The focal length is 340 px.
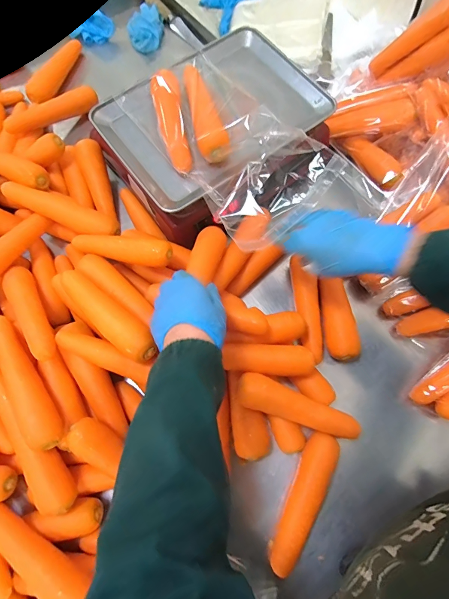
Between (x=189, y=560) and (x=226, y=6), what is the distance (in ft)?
3.426

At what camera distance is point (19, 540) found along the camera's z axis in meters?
0.385

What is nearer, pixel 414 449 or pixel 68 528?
pixel 68 528

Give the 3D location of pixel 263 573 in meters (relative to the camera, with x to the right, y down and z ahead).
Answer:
(0.049, 0.338, 0.419)

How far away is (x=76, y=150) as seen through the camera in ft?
1.938

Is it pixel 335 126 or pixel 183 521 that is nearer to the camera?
pixel 183 521

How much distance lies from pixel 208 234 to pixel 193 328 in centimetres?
21.0

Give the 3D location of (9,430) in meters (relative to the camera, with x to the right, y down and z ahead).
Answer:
(-0.266, 0.162, 0.419)

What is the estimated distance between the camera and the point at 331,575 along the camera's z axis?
0.418 metres

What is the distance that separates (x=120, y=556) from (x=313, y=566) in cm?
31.0

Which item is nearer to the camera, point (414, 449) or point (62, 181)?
point (414, 449)

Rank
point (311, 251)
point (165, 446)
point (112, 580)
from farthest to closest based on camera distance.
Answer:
point (311, 251), point (165, 446), point (112, 580)

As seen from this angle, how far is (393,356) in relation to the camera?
1.695 feet

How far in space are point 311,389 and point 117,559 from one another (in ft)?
1.018

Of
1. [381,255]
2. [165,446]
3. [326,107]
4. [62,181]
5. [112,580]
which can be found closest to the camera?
[112,580]

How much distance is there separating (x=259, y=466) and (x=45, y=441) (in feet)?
0.894

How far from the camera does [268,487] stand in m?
0.456

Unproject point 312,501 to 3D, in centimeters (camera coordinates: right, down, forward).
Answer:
(10.8, 24.7, 41.7)

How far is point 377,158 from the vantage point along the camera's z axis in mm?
574

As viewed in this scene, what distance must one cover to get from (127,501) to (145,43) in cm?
87.2

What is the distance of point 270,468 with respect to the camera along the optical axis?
463 millimetres

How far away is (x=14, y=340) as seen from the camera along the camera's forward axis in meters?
0.446

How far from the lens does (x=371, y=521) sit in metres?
0.447
